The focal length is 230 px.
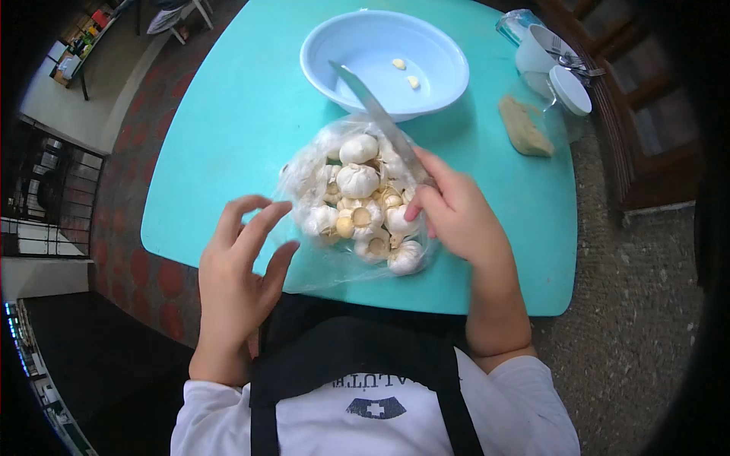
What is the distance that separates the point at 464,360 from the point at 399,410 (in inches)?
4.57

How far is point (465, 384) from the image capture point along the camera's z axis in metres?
0.186

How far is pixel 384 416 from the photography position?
0.561ft

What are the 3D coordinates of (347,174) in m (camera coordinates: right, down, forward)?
(-0.012, -0.073, 0.274)

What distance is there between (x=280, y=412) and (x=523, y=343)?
1.067 ft

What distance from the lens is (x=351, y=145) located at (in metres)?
0.268

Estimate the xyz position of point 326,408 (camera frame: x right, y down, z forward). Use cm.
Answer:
(-2.9, 15.9, 17.0)

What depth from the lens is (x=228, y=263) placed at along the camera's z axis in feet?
0.529

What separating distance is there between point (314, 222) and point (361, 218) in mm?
56

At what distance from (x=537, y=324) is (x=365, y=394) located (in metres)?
0.565

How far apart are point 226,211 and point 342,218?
13.4 cm

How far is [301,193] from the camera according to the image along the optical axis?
283mm

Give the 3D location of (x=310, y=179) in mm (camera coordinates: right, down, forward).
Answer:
(-59, -70, 286)

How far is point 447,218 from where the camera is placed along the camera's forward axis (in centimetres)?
20.0

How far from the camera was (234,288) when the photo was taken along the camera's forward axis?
16.5 cm

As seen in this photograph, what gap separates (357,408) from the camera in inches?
6.87

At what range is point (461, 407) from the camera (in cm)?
15.7
